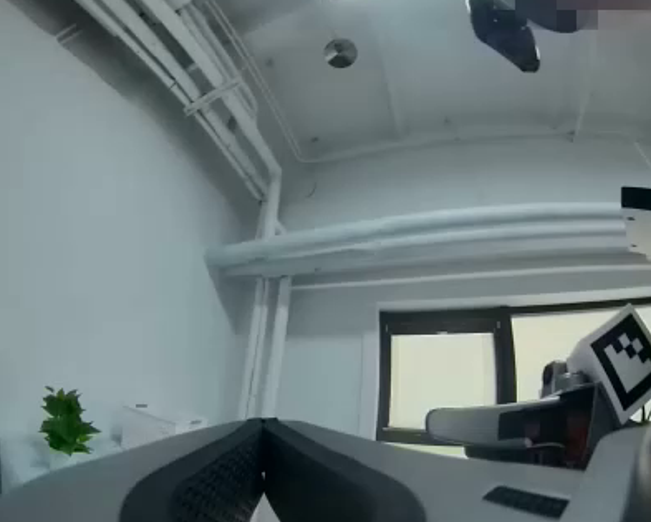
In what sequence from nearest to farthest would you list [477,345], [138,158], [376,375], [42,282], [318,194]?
[42,282]
[138,158]
[376,375]
[477,345]
[318,194]

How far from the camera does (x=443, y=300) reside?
169.0 cm

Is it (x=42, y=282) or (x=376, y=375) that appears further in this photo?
(x=376, y=375)

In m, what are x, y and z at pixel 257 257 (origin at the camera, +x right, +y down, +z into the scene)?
(-0.486, -0.030, 1.766)

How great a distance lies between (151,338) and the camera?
1.142 m

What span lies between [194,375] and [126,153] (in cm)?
149.8

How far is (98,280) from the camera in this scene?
88.9 centimetres

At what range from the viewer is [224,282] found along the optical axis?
1.888 metres

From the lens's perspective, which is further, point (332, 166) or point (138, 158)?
point (332, 166)

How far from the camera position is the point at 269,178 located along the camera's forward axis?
2.109 m

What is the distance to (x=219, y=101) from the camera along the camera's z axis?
159.9 cm

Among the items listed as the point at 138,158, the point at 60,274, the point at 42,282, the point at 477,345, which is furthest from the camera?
the point at 477,345

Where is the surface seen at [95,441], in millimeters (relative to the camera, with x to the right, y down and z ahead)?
(-1034, 834, 651)

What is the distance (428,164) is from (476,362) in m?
1.554

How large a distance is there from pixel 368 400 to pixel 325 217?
4.500 ft

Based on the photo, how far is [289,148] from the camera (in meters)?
2.241

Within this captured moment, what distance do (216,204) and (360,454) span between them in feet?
6.896

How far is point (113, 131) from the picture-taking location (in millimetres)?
1035

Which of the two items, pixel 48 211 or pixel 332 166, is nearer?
pixel 48 211

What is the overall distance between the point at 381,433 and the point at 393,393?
11.98 inches

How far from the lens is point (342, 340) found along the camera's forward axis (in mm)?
1713

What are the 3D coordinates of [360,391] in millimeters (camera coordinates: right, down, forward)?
(256, 840, 1518)

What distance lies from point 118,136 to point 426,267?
2156 millimetres
